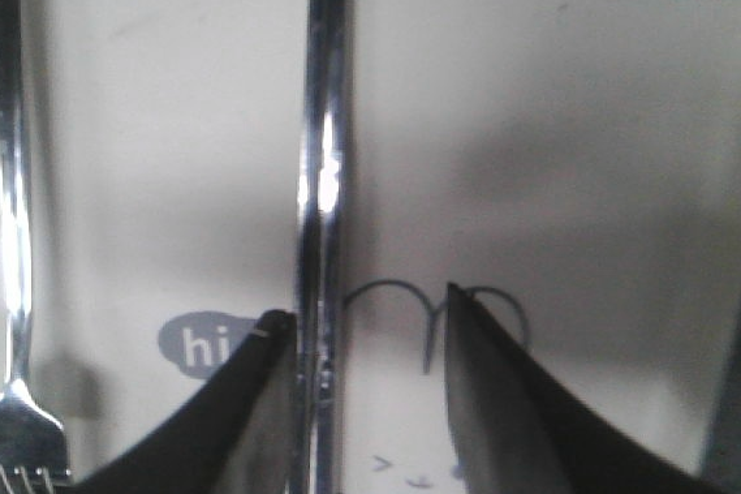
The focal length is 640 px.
The fork is on the left or the right of the end effector? Answer in a sentence.

I'm going with left.

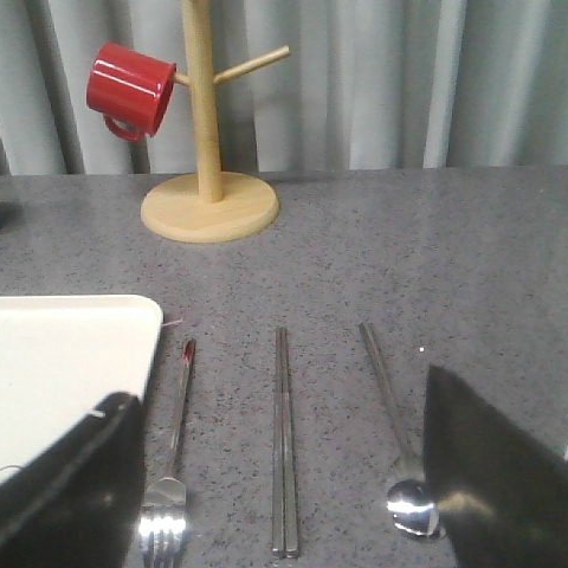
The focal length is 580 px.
The white plate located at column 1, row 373 is on the left or the right of the end effector? Answer in a sentence.

I'm going with left.

